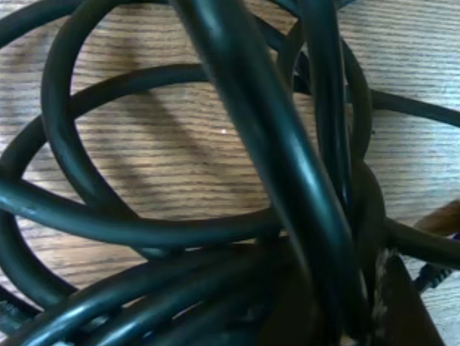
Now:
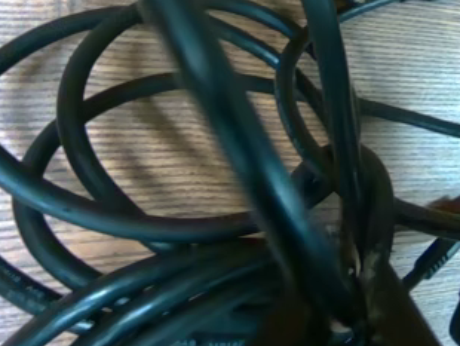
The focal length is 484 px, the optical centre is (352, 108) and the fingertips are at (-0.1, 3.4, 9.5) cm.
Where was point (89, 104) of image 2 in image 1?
[82, 97]
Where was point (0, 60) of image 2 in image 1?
out of view
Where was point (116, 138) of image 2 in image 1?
[109, 135]
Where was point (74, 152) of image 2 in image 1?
[61, 149]
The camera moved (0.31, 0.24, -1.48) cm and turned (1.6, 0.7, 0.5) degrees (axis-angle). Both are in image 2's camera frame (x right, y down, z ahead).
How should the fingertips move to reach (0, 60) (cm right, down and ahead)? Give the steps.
Same point in image 1: out of view, so can't triangulate
Estimated depth ~ 12.9 cm
Right of the camera = (x - centre x) * depth / focal length = (0 - 352) * 12.9 / 484 = -9.4 cm
Down from the camera = (y - centre y) * depth / focal length = (60 - 108) * 12.9 / 484 = -1.3 cm
From the fingertips = (right, down, depth) - fingertips = (-9.4, -1.3, 12.9) - (-0.1, 3.4, 9.5) = (-9.3, -4.7, 3.4) cm
Between the fingers? no
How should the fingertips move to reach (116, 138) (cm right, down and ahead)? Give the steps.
Same point in image 1: (109, 135)
Lens distortion: small
Corrected for the turn = (109, 135) rotated by (-1.6, -0.7, -0.5) degrees = (101, 151)
Parallax in x = 101 - 116 = -15 px
Pixels from centre = 101 - 352 = -251 px
Depth = (focal length * move right - pixels from centre * move ahead) / parallax = (484 * 0.31 - (-251) * (-1.48)) / (-15) = (150.04 - 371.48) / (-15) = -221.44 / (-15) = 14.8 cm
Right of the camera = (x - centre x) * depth / focal length = (116 - 352) * 14.8 / 484 = -7.2 cm
Down from the camera = (y - centre y) * depth / focal length = (138 - 108) * 14.8 / 484 = 0.9 cm
From the fingertips = (right, down, depth) - fingertips = (-7.2, 0.9, 14.8) - (-0.1, 3.4, 9.5) = (-7.1, -2.5, 5.3) cm
Between the fingers? no
